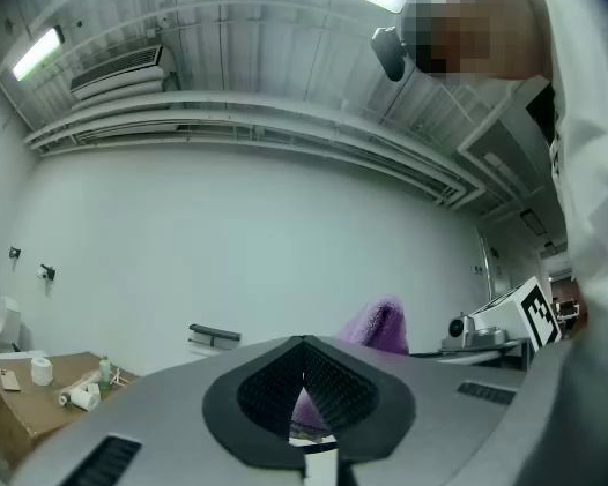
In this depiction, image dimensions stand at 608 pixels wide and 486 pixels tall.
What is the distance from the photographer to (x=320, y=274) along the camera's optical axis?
1145 mm

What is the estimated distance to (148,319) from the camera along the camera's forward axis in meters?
0.807

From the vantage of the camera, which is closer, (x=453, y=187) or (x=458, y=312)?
(x=458, y=312)

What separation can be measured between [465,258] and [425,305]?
0.923 metres

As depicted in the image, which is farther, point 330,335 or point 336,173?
point 336,173

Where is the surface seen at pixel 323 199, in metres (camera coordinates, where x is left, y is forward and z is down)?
(-0.153, 1.383, -0.355)

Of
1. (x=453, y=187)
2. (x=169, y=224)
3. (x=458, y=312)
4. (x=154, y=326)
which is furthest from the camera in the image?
(x=453, y=187)

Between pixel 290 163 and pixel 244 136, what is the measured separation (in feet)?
1.531

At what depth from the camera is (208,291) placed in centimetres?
95.9

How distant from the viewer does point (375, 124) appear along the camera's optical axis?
43.75 inches

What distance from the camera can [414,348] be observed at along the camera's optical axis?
3.496 ft

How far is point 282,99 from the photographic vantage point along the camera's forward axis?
3.372 ft

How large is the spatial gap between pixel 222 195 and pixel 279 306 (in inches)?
35.54

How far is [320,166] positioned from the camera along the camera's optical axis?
151.9 centimetres

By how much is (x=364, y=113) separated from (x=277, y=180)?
966 millimetres

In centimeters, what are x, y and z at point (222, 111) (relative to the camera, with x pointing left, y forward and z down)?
(61.1, 108.7, -101.0)

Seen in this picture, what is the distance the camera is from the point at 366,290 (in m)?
1.166

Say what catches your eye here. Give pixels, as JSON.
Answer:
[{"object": "cloth", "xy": [375, 327]}]
